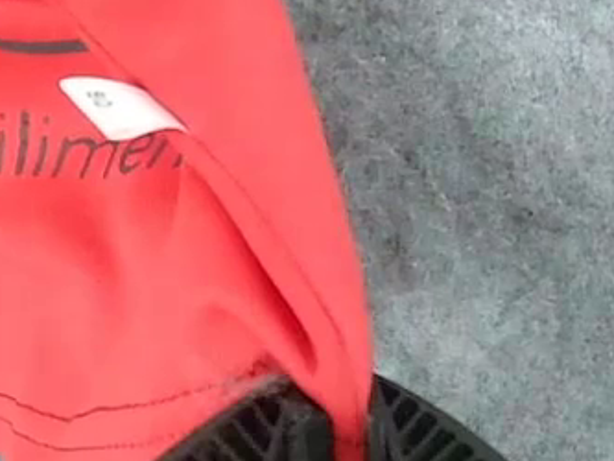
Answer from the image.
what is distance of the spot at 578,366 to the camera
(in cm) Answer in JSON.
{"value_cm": 31.4}
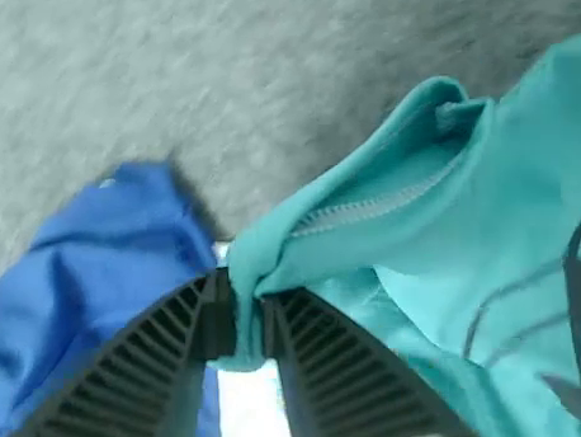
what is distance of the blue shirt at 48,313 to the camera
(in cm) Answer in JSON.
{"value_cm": 27.2}
